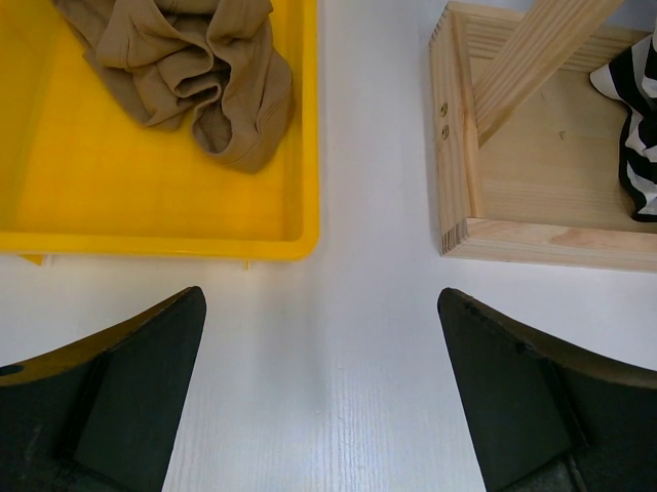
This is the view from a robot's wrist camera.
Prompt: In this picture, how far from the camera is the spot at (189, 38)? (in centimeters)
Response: 29.1 centimeters or so.

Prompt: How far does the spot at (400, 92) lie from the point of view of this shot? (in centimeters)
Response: Around 39.4 centimeters.

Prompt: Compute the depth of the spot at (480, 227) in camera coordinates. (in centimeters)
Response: About 30.2 centimeters from the camera.

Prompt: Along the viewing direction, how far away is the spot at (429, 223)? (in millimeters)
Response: Around 354 millimeters.

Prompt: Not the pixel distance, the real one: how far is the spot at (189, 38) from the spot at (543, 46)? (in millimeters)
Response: It's about 243 millimeters.

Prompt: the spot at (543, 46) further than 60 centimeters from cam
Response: no

